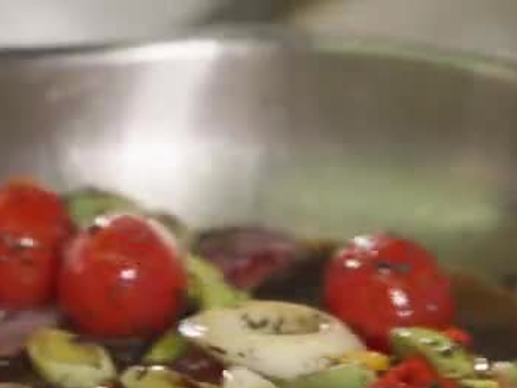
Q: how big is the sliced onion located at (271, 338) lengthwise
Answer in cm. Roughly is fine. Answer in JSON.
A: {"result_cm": 4}
